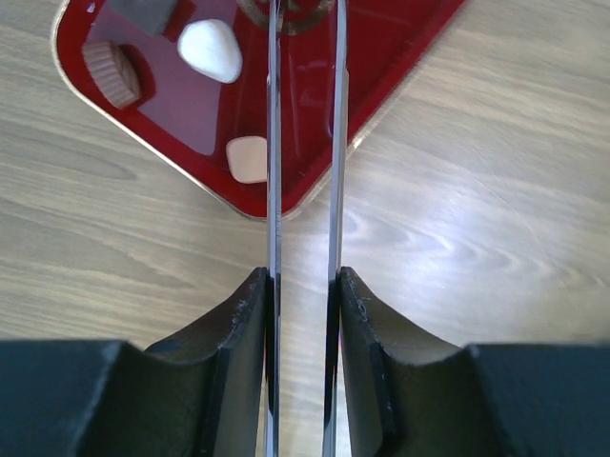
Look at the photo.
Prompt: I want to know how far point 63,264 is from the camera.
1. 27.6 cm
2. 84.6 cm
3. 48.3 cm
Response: 1.

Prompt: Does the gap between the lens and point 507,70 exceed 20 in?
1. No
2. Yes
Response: 1.

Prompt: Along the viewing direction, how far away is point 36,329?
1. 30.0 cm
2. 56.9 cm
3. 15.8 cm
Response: 1.

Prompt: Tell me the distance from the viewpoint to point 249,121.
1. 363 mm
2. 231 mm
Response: 2.

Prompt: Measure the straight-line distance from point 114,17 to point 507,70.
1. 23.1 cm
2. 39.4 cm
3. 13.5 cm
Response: 1.

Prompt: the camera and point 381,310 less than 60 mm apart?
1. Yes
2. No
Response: 2.

